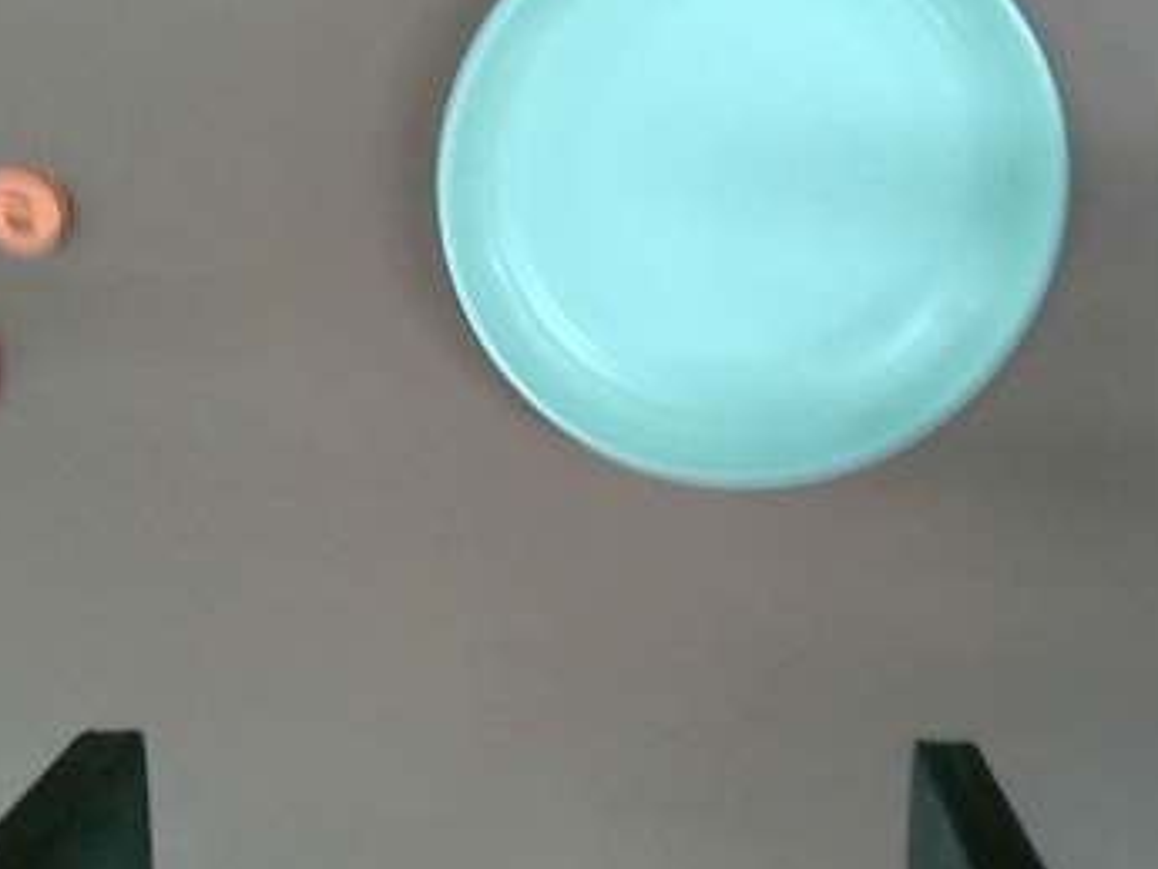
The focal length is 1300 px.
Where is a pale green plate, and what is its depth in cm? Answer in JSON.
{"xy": [753, 176], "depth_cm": 43.0}
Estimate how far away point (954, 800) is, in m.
0.130
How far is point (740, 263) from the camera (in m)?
0.440
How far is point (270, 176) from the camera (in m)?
0.434
